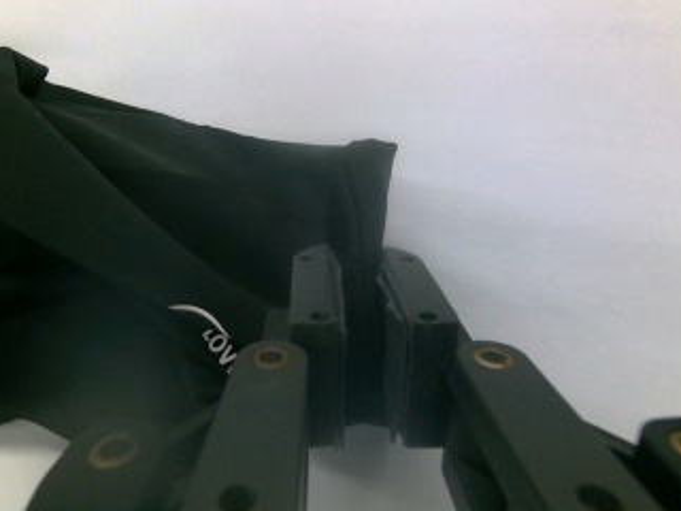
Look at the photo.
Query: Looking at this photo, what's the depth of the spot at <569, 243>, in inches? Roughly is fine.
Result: About 6 in.
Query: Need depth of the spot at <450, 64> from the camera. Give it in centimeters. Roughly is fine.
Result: About 22 cm.
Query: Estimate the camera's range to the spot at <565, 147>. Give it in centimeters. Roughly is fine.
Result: About 18 cm.
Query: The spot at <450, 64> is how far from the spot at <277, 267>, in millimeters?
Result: About 138 mm.
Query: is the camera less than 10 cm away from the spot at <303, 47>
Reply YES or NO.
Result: NO.
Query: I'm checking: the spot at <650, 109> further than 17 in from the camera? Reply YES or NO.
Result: NO.
